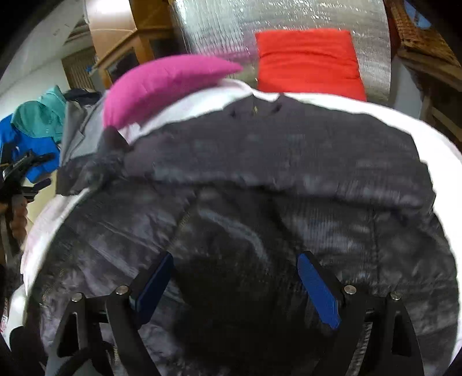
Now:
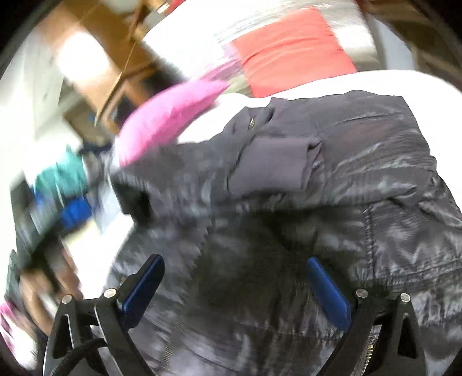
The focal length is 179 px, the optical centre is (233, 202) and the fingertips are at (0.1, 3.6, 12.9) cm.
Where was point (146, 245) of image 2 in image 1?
[109, 206]
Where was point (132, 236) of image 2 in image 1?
[95, 193]
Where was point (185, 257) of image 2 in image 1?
[155, 226]
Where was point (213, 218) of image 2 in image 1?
[198, 188]
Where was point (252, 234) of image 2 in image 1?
[245, 215]
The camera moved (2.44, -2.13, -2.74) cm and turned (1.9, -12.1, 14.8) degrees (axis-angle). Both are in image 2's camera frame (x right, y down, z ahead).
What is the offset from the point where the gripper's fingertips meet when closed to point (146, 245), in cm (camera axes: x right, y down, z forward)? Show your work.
In image 1: (109, 206)
Lens distortion: too large to triangulate
Estimated depth ≈ 25.9 cm
Right of the camera ≈ -14.0 cm
Down from the camera ≈ 6.9 cm
From the fingertips = (right, down, depth) - fingertips = (-14.0, 6.9, 25.9) - (0.1, 3.6, 12.9) = (-14.1, 3.3, 13.0) cm
Would closing now pinch that exact spot? no
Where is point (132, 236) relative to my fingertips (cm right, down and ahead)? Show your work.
In image 1: (95, 193)
Lens distortion: too large to triangulate
Estimated depth ≈ 30.2 cm
Right of the camera ≈ -19.6 cm
Down from the camera ≈ 6.5 cm
From the fingertips = (right, down, depth) - fingertips = (-19.6, 6.5, 30.2) - (0.1, 3.6, 12.9) = (-19.7, 2.9, 17.3) cm
Would closing now pinch that exact spot? no
